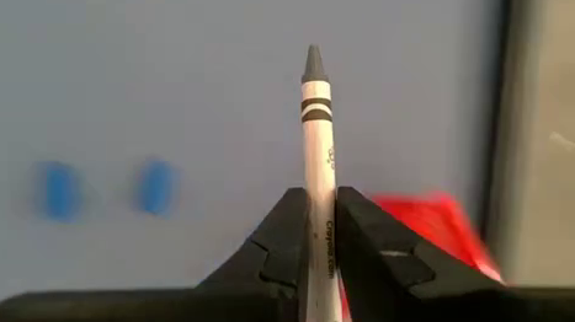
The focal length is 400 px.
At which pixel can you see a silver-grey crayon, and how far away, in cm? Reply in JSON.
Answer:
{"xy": [318, 159], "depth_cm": 10.1}

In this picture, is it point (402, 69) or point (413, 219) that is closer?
point (413, 219)

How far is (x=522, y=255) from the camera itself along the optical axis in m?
0.30

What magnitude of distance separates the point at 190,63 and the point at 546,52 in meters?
0.25

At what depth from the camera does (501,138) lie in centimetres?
28.2

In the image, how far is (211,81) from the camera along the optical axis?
0.645 ft

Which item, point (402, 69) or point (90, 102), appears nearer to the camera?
point (90, 102)

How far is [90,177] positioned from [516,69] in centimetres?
27.0

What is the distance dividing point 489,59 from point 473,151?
6.4 cm

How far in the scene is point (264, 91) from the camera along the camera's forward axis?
20.9 centimetres

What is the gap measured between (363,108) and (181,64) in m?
0.11

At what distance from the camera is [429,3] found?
0.795ft

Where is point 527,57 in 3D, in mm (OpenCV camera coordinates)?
(161, -70, 268)

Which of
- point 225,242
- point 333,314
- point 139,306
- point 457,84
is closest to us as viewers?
point 139,306

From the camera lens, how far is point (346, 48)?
0.736ft

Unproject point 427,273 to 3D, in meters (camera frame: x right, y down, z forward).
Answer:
(0.022, 0.018, 0.064)

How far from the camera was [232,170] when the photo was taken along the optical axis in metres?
0.21

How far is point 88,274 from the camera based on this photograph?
189 mm
